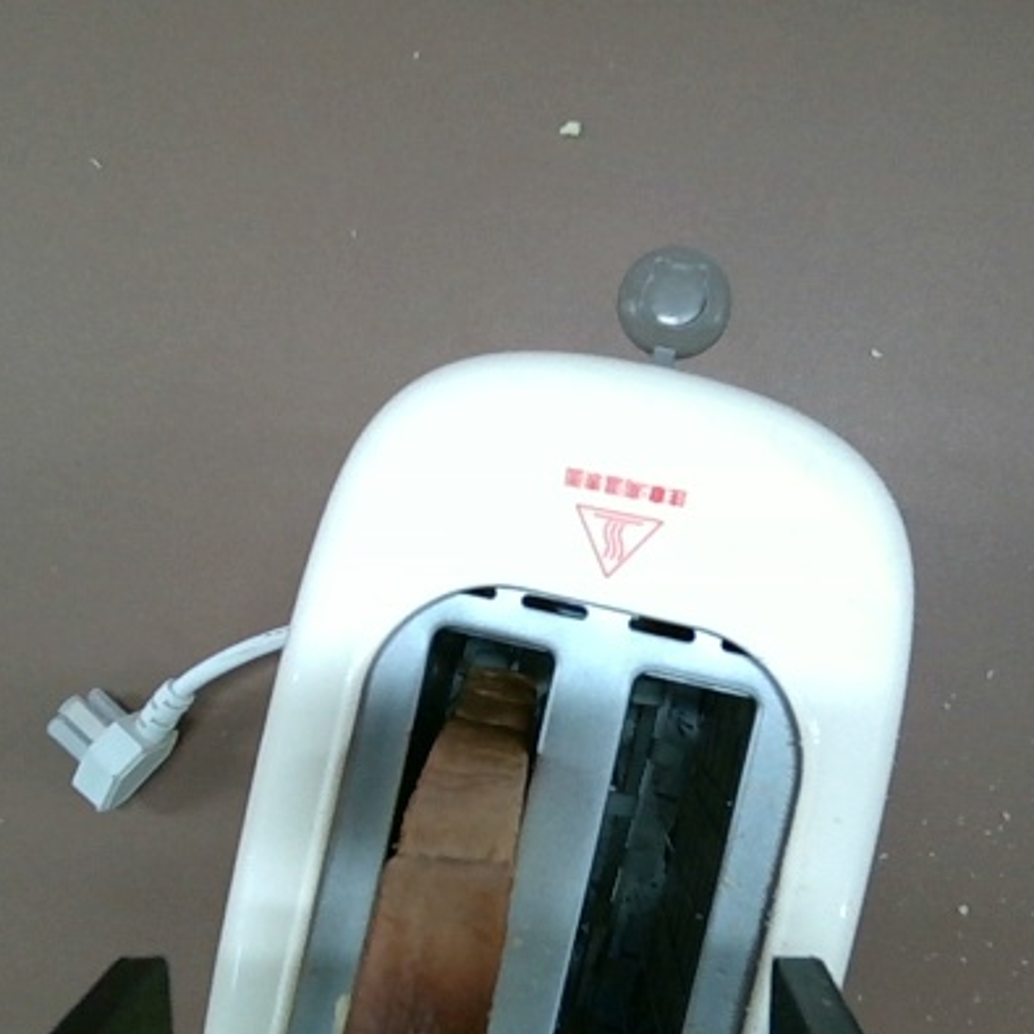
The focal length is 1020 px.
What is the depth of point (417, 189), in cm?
36.0
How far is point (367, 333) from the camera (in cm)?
36.2
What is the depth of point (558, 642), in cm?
20.5
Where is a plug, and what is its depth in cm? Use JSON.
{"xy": [113, 742], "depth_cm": 34.4}
